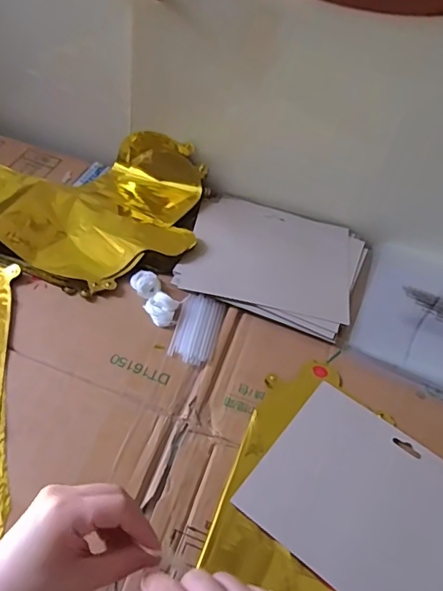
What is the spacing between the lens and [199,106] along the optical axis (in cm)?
62.5

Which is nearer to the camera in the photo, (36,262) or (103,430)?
(103,430)

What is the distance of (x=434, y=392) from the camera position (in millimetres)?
541

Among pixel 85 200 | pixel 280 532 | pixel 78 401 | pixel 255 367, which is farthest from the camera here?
pixel 85 200

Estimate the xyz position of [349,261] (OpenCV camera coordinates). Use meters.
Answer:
(0.152, -0.038, 0.634)

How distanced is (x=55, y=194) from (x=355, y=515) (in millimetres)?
491

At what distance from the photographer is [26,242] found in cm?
55.9

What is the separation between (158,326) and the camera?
20.95 inches

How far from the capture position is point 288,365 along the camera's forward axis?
1.729ft

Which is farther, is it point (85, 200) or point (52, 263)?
point (85, 200)

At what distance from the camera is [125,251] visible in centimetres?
58.2

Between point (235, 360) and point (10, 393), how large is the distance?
0.228m

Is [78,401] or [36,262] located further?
[36,262]

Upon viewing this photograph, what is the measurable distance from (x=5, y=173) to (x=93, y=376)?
34.9 centimetres

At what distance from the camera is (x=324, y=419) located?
0.485 metres

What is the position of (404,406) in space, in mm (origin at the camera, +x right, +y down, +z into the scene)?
(181, 115, 520)

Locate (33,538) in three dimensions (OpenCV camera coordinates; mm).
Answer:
(-112, 144, 272)

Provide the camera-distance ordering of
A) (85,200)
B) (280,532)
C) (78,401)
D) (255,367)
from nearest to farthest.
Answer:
(280,532) → (78,401) → (255,367) → (85,200)

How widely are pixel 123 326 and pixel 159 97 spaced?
29.6cm

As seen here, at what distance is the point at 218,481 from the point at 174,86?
45.6 centimetres

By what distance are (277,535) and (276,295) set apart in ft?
0.865

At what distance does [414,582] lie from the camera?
41.2 cm

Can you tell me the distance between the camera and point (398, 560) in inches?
16.57
